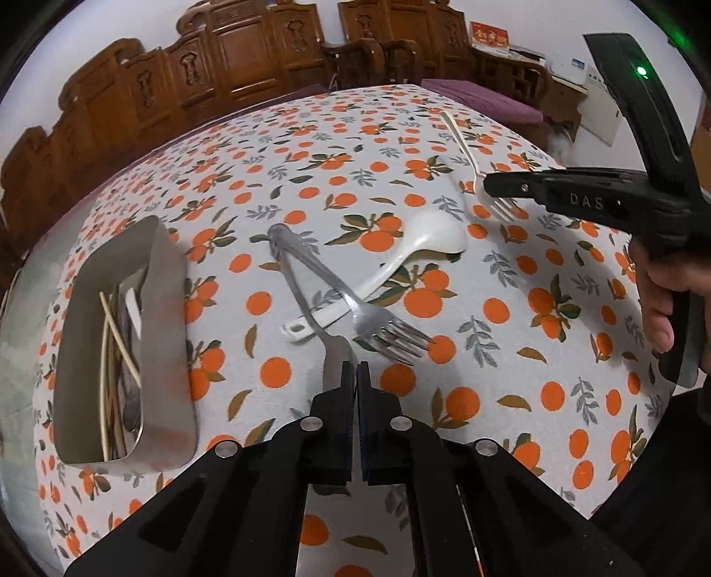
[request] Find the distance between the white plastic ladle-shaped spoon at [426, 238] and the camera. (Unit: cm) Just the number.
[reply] 19.5
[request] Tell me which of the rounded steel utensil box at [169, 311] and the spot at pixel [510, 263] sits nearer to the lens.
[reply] rounded steel utensil box at [169, 311]
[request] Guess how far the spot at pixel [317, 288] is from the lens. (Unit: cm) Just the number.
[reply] 19.8
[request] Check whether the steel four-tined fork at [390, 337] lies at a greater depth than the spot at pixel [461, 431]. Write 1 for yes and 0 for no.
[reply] 1
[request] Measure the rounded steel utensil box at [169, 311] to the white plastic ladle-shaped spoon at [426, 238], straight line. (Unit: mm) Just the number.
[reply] 199
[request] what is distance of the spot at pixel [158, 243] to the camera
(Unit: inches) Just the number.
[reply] 6.8
